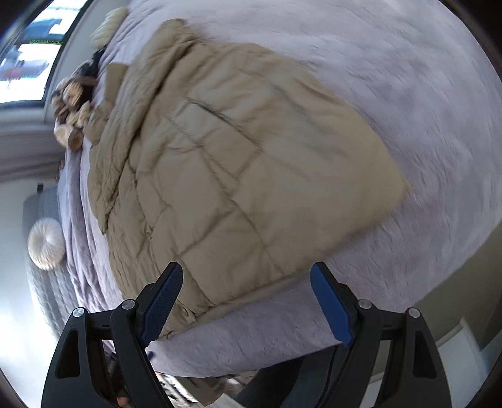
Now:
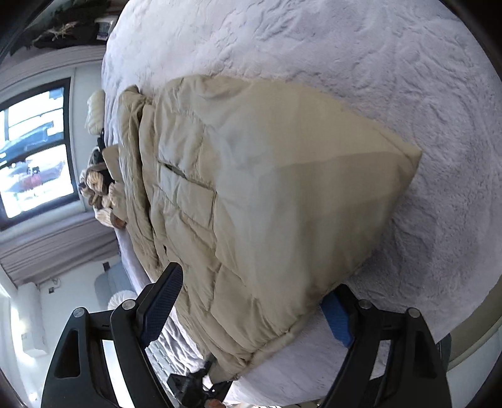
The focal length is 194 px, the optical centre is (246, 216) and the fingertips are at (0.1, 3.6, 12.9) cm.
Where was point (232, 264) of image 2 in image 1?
[254, 212]
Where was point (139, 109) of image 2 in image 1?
[189, 44]
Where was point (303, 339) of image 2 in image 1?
[275, 297]
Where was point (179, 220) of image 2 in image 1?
[198, 158]
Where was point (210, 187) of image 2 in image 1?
[258, 144]
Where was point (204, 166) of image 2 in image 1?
[260, 126]
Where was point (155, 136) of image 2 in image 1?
[197, 75]
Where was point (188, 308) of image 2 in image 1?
[140, 253]
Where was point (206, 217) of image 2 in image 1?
[238, 165]
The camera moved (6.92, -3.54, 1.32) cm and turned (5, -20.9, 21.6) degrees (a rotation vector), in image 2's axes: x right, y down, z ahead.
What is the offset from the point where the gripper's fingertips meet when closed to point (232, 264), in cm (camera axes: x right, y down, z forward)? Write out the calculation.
Match in image 1: (254, 212)
Lens distortion: small
With the camera's turn undone = (254, 212) rotated by (-5, 20.9, -21.6) degrees = (329, 212)
Disparity in x = 329 - 232 = 97 px
Pixels from centre = 329 - 246 = 83 px
Depth = (focal length * move right - pixels from centre * move ahead) / disparity = (194 * 6.92 - 83 * 1.32) / 97 = (1342.48 - 109.56) / 97 = 1232.92 / 97 = 12.7 cm
Right of the camera = (x - centre x) * depth / focal length = (232 - 246) * 12.7 / 194 = -0.9 cm
Down from the camera = (y - centre y) * depth / focal length = (264 - 216) * 12.7 / 194 = 3.1 cm
Offset = (right, down, depth) - fingertips = (-0.9, 3.1, 12.7) - (0.1, 3.6, 12.9) = (-1.0, -0.5, -0.2) cm
If I closed now, would that point be between the fingertips? yes
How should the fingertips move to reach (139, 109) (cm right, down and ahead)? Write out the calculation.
Match in image 1: (189, 44)
Lens distortion: too large to triangulate
Depth by eye: about 22.3 cm
Right of the camera: about -15.7 cm
Down from the camera: about -15.8 cm
Offset = (right, down, depth) - fingertips = (-15.7, -15.8, 22.3) - (0.1, 3.6, 12.9) = (-15.8, -19.4, 9.4) cm
If I closed now, would that point be between the fingertips? no
